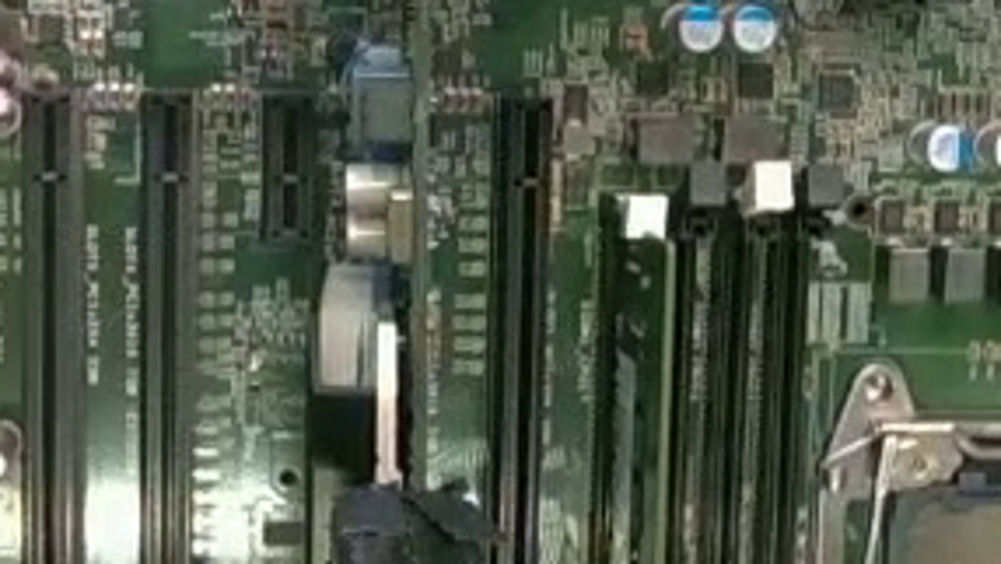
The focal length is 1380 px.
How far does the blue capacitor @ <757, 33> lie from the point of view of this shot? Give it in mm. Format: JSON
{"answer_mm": 232}
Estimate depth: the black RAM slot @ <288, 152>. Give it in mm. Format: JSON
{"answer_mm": 237}
